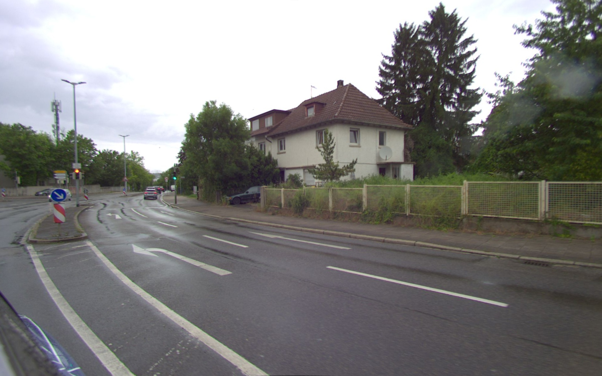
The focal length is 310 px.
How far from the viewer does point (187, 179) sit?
183 feet

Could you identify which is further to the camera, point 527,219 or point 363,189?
point 363,189

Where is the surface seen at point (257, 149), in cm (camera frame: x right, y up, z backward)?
(-344, 319, -2776)

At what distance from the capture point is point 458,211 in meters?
10.0

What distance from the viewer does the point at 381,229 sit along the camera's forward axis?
9.89 metres

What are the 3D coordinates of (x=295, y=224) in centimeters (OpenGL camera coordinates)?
(-3, -144, -1216)

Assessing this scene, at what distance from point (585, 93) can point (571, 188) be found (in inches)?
109

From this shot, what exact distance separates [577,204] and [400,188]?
5081 millimetres

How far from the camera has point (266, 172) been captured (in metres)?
27.3

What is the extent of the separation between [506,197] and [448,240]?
336cm

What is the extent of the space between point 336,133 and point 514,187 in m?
14.3

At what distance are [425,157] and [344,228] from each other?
25.2 metres

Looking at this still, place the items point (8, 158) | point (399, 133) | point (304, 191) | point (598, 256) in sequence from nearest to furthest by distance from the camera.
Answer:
point (598, 256) < point (304, 191) < point (399, 133) < point (8, 158)

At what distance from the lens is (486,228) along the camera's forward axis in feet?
29.5

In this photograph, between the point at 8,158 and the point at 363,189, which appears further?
the point at 8,158

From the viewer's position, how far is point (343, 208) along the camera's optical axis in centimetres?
1362

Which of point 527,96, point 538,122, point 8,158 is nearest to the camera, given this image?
point 527,96

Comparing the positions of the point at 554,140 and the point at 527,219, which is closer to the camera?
the point at 527,219

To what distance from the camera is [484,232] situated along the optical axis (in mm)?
8675

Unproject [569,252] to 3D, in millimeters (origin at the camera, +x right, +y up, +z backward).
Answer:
(5526, -1288, -6335)

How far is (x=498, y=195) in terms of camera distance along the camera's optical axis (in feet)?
32.7

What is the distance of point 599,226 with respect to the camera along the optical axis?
7.61m

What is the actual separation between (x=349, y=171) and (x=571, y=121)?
14442 millimetres
